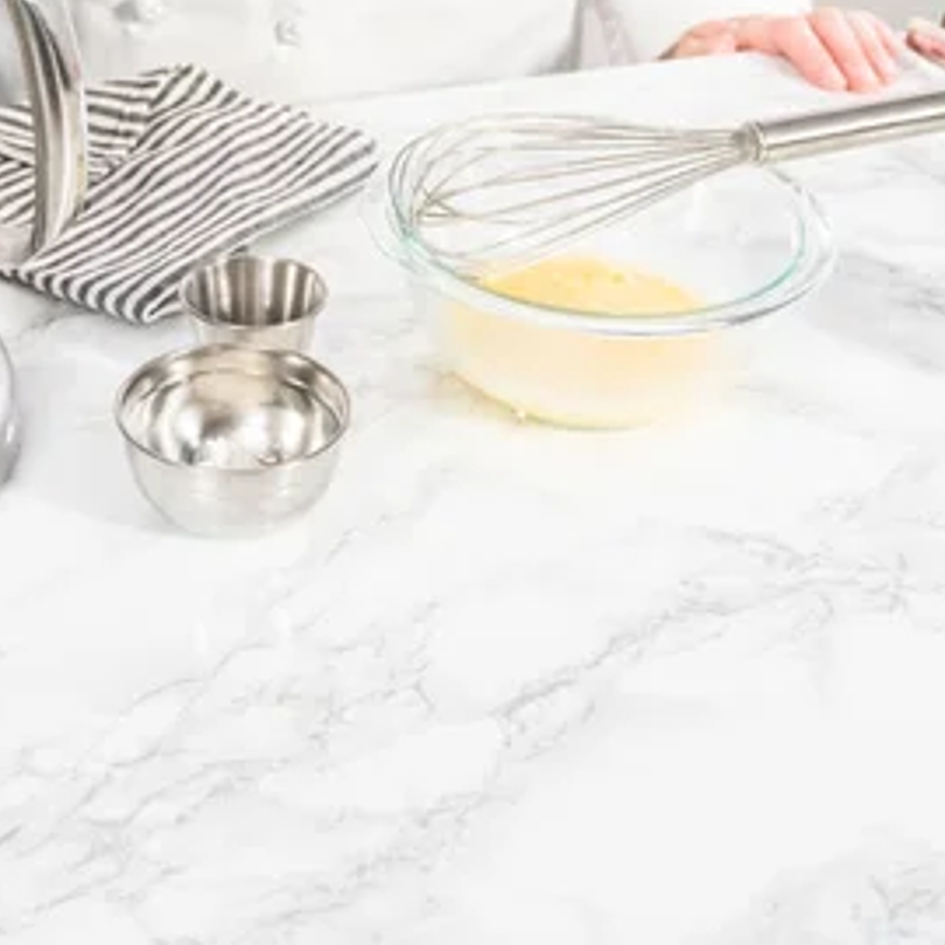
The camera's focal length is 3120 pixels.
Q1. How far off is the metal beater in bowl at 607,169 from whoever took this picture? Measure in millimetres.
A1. 1215 millimetres

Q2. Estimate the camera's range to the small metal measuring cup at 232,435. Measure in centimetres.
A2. 110.6 centimetres

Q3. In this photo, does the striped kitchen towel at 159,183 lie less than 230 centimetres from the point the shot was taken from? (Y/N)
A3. Y

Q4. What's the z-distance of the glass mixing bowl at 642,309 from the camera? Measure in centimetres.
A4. 113.9 centimetres

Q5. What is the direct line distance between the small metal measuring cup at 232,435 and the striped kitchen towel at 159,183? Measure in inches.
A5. 6.8 inches

